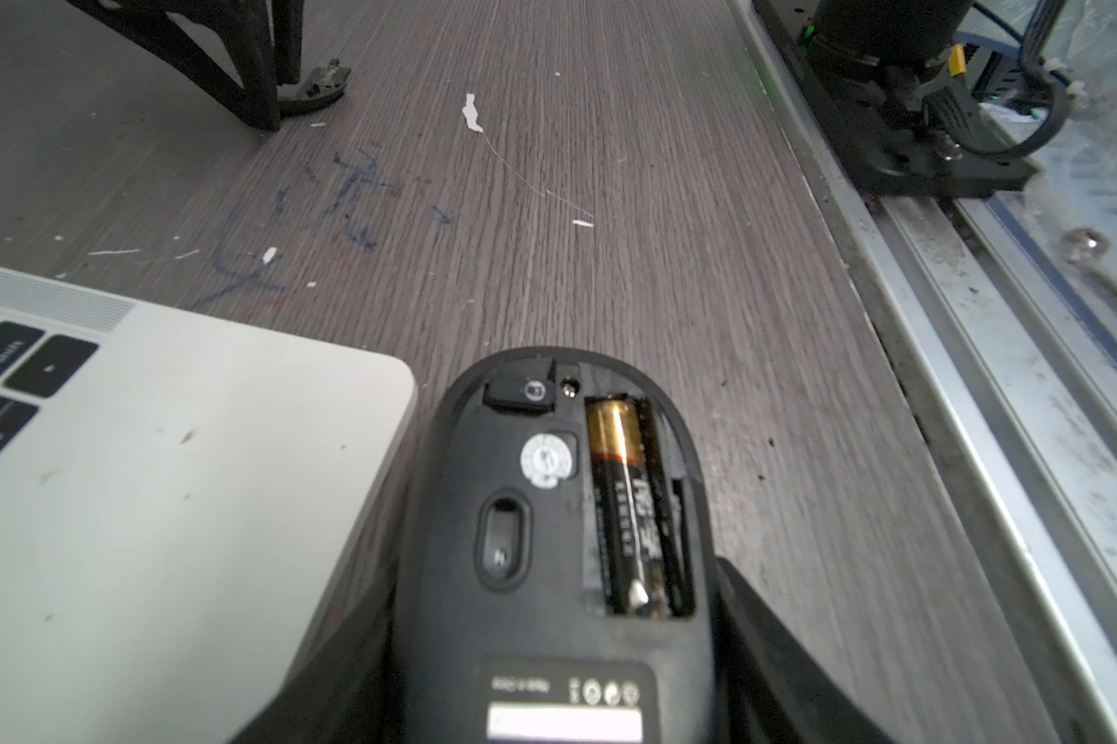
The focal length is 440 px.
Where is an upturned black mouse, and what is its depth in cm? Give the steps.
Location: (555, 537)
Opposite edges: (400, 545), (712, 545)
Apparent size = 712 - 400 = 312 px
Real size ≈ 5.7 cm
Depth = focal length × real size / apparent size = 440 × 5.7 / 312 = 8.0 cm
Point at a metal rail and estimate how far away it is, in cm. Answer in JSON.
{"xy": [925, 303], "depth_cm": 15.0}
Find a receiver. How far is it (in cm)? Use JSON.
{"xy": [313, 89], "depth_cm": 20.9}
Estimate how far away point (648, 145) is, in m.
0.199
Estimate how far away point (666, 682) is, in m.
0.067
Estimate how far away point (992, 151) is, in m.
0.177
